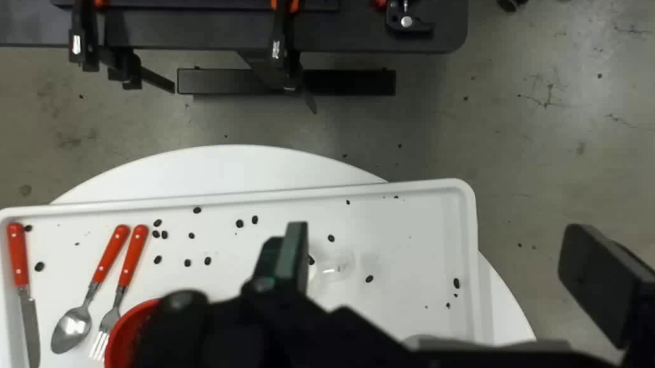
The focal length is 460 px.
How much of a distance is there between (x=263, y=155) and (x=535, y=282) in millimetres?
1047

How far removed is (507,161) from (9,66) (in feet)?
4.886

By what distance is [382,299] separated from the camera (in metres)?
0.634

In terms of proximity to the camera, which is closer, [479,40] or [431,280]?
[431,280]

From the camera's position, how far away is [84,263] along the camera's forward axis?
2.125ft

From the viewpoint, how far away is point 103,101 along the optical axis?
1399mm

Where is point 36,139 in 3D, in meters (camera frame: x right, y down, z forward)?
(-0.867, -0.132, 1.415)

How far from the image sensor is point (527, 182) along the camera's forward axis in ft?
4.395

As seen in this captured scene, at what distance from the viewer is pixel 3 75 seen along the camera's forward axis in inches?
55.13

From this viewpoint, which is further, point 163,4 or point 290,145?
point 290,145

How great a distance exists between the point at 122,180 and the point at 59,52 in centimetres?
98.2

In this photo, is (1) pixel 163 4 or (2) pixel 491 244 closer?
(1) pixel 163 4

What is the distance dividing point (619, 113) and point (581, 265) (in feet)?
4.664

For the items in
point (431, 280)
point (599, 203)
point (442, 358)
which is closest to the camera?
point (442, 358)

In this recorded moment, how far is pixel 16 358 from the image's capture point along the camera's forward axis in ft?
2.087

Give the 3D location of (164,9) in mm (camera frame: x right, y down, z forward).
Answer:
(-170, -183, 493)

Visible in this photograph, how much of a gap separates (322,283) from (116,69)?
1.206 ft

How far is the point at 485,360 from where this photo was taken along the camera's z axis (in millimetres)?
93

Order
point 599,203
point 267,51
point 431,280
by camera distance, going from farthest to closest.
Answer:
point 599,203 → point 431,280 → point 267,51

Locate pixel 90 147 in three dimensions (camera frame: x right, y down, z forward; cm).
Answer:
(-70.7, -10.8, 141.3)

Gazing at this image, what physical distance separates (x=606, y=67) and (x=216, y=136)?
1.160 meters

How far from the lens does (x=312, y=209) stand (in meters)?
0.635

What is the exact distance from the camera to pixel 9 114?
4.626ft
